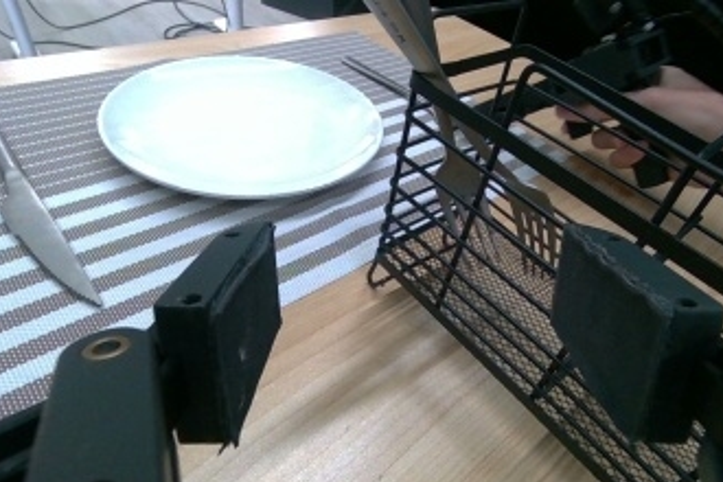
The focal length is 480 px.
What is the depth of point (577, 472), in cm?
21.5
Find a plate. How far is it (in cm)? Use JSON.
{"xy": [231, 125], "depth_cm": 36.1}
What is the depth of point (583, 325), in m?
0.10
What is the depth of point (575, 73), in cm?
21.6
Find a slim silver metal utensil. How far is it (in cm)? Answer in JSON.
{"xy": [27, 220], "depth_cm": 26.3}
